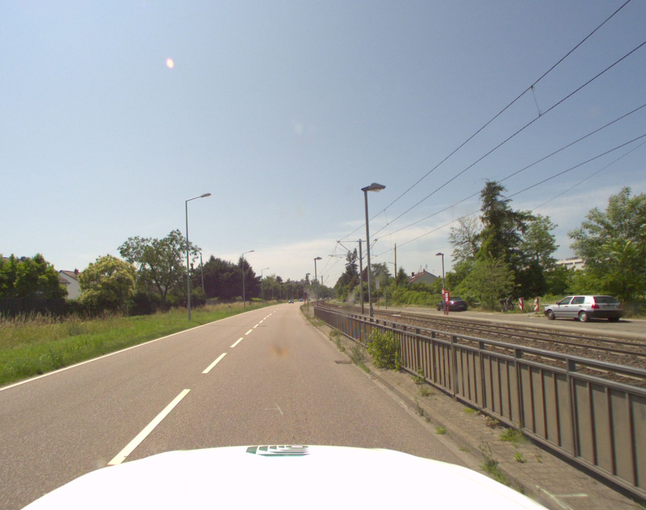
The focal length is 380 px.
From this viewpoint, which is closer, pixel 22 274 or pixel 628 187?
pixel 628 187

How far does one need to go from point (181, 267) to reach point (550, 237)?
48.0 m

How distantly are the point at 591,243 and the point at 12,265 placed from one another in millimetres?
45689

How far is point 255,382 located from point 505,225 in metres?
57.1

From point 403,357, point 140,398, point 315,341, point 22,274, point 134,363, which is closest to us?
point 140,398

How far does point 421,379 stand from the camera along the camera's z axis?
6347 millimetres

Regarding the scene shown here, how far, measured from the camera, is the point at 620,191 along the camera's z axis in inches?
984

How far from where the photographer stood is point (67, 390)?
5880 mm

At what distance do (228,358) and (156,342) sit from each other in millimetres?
5081

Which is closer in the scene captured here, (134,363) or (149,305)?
(134,363)

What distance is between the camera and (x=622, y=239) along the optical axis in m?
23.7

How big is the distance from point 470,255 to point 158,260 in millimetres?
45888

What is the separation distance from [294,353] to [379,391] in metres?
4.55

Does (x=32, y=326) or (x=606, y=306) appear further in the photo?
(x=606, y=306)

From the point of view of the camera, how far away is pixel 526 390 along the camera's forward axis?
3.93m

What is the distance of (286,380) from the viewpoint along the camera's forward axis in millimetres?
6920

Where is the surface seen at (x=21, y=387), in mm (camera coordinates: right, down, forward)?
(-5536, 2360, 6087)

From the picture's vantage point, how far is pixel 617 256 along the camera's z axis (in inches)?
960

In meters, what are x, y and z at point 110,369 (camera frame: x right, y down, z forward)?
(-4.81, 2.52, 7.80)

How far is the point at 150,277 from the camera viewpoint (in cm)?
4206

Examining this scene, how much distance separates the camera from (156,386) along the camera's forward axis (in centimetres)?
611

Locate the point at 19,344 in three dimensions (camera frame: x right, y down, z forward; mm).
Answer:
(-10516, 2996, 11649)

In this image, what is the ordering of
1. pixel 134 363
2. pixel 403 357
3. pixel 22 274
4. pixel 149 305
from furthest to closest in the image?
pixel 149 305 → pixel 22 274 → pixel 134 363 → pixel 403 357
